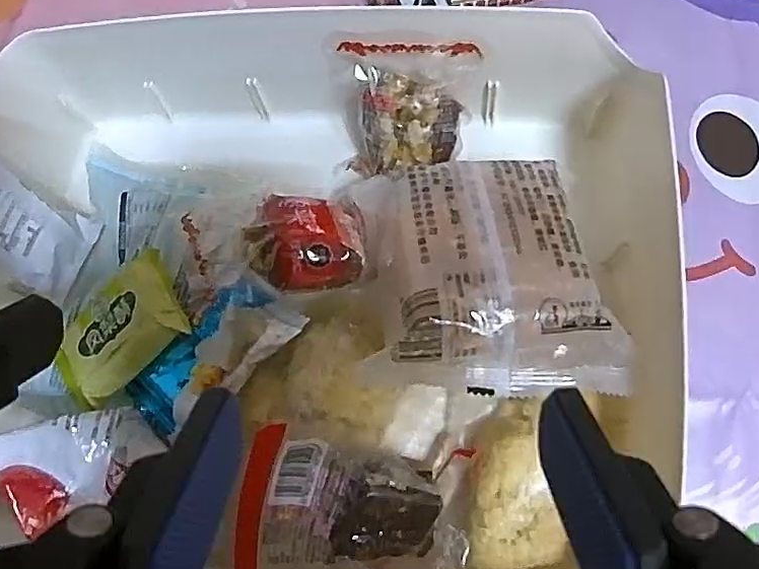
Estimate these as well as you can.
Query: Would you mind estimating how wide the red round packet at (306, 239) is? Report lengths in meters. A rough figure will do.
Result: 0.05 meters wide.
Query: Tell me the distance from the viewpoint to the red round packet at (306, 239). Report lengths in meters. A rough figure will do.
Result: Depth: 0.25 meters.
